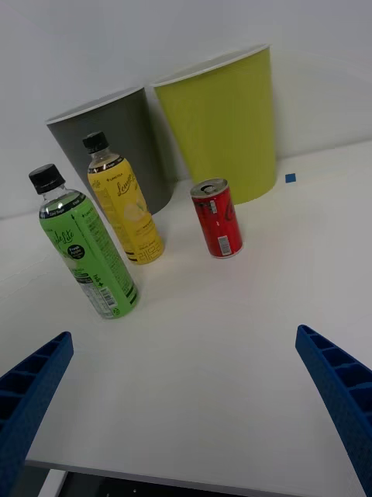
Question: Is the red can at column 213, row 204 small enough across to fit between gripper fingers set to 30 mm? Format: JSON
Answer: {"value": false}

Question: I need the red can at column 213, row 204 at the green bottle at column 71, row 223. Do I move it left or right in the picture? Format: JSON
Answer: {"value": "left"}

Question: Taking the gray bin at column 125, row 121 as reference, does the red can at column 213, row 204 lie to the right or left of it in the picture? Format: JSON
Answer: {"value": "right"}

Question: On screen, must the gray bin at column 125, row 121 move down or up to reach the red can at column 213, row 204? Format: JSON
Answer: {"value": "down"}

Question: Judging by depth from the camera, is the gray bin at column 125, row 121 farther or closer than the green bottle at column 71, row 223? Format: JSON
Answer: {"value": "farther"}

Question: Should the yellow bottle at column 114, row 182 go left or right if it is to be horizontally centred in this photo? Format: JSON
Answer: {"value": "right"}

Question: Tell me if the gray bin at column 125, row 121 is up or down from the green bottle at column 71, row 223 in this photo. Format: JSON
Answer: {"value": "up"}

